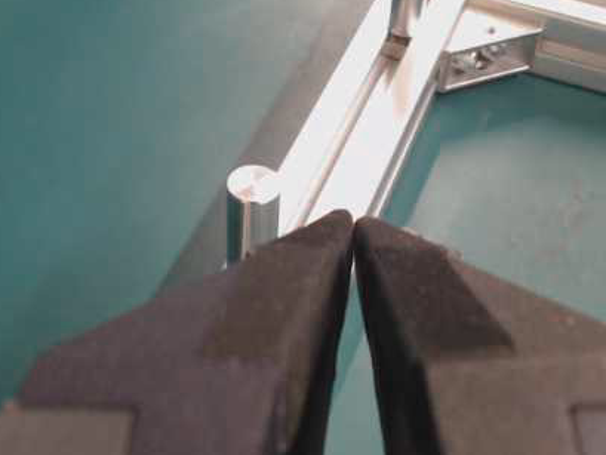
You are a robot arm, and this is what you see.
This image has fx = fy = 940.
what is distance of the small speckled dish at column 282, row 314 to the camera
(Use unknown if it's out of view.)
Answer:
unknown
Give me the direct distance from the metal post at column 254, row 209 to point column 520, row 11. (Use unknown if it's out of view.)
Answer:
Close to 18.9 centimetres.
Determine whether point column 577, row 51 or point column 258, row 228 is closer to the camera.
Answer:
The closer one is point column 258, row 228.
